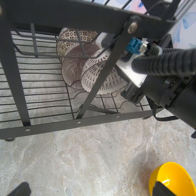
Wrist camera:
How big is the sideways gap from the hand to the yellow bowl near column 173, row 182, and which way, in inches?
To be in line with the yellow bowl near column 173, row 182, the fingertips should slide 8.2 in right.
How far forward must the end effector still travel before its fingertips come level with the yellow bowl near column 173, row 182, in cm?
Ignoring sideways offset, the yellow bowl near column 173, row 182 is ahead of the fingertips along the gripper's pointing direction by 14.9 cm.
